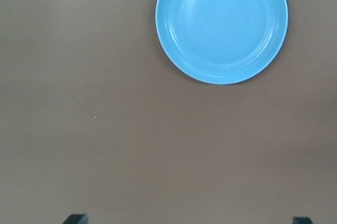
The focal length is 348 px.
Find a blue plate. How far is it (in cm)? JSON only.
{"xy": [222, 17], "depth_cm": 53.8}
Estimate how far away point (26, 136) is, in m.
0.598
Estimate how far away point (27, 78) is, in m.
0.574
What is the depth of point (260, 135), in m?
0.584
